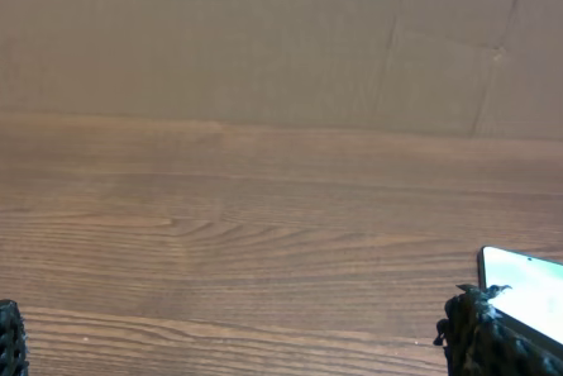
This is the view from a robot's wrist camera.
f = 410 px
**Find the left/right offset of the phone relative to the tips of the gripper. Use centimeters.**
right by 25.0 centimeters

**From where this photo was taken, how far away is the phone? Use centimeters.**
approx. 31.4 centimeters

